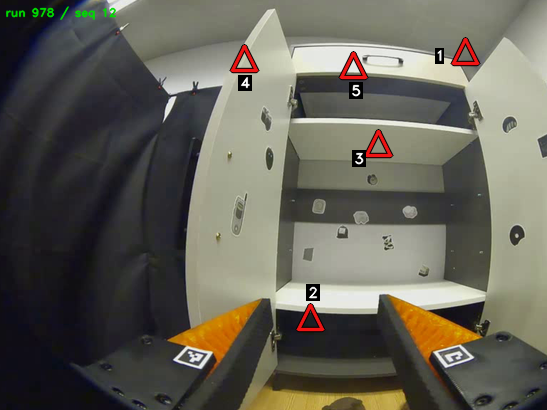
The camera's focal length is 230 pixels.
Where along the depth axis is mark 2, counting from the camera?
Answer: 61.1 cm
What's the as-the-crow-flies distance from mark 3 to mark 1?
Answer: 197.2 cm
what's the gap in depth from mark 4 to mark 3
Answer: 28.5 cm
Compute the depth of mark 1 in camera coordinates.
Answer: 99.4 cm
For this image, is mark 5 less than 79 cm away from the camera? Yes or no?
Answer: yes
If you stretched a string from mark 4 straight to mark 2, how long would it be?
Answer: 72.1 cm
